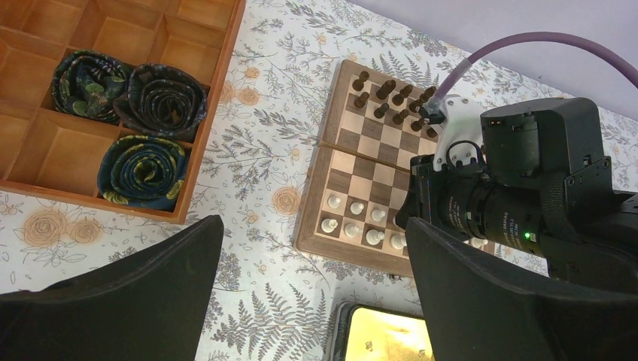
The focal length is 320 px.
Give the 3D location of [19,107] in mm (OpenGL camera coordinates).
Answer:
(-340, 86, -361)

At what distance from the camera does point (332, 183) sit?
1.427 feet

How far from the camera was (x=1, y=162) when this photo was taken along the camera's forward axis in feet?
1.191

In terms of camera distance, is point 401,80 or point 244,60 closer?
point 244,60

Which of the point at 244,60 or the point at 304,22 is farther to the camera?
the point at 304,22

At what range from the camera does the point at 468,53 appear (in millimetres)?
593

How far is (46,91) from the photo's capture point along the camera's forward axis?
353mm

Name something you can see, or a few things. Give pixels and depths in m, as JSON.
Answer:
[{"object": "counter", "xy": [262, 150], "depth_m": 0.450}]

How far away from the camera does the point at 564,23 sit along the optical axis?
0.502m

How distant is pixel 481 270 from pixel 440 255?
0.079 ft

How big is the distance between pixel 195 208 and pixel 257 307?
14.7 cm

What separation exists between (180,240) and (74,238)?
0.350 metres

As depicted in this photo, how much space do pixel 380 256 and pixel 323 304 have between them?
0.317 feet

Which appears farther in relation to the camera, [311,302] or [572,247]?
[311,302]

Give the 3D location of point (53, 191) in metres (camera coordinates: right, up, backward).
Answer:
(-0.282, -0.008, -0.338)

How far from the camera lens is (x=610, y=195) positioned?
8.75 inches

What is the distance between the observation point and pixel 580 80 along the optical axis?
0.605m

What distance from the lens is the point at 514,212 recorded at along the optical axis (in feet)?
0.822
